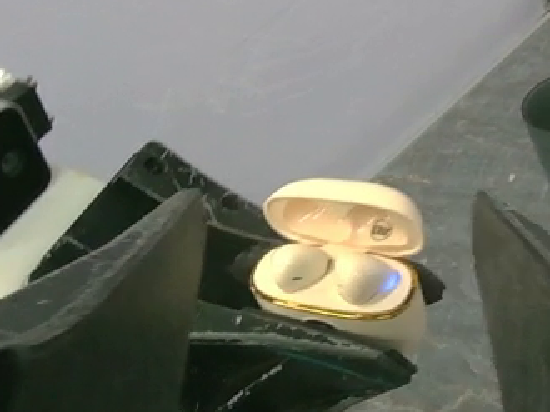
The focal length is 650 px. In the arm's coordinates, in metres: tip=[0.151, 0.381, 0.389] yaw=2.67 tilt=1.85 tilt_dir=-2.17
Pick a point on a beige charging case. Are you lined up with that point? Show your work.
Beige charging case: at (337, 216)
Spot straight below the gripper: below the picture
Gap right in the picture: about -0.016 m
Gap up in the picture: about 0.039 m
Picture right, in the arm's axes = (cos(yaw), sin(yaw)) = (cos(2.67), sin(2.67)) = (-0.891, 0.454)
Picture up, in the arm's axes = (-sin(yaw), cos(yaw)) = (-0.454, -0.891)
Move = gap right * picture right + gap up * picture up = -0.016 * (-0.891, 0.454) + 0.039 * (-0.454, -0.891) = (-0.003, -0.042) m
Goal = tip + move = (0.151, 0.381) + (-0.003, -0.042) = (0.148, 0.339) m
Distance to move = sqrt((-0.003)^2 + (-0.042)^2) = 0.042 m
Lined up (within 0.02 m)? 0.042 >= 0.02, so no
